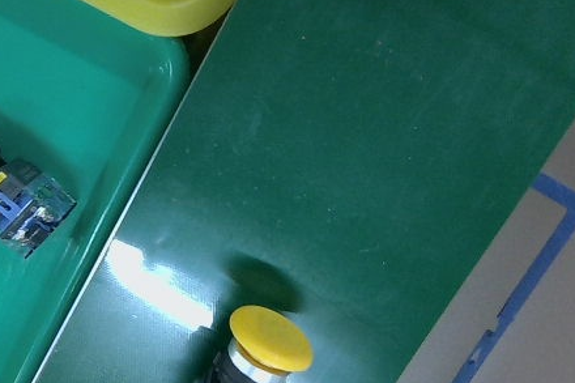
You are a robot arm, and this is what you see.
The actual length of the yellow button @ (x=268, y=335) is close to 3.7 cm.
